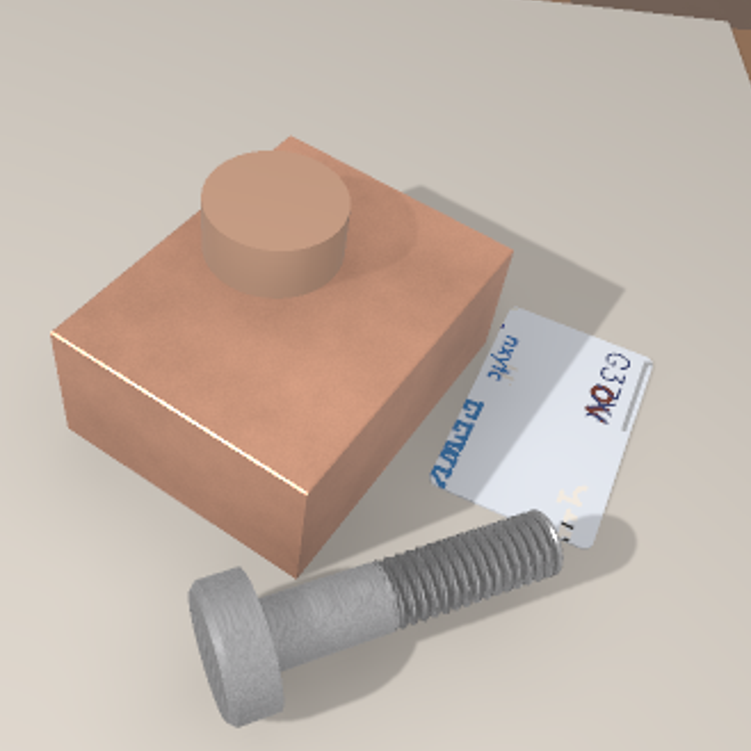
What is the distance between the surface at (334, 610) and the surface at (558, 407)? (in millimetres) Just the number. 122
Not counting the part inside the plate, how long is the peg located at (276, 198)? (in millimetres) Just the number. 20
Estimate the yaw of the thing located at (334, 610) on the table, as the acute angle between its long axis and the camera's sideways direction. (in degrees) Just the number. 23
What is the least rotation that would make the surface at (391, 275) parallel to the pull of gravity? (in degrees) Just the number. 90
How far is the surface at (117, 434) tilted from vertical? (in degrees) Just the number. 0
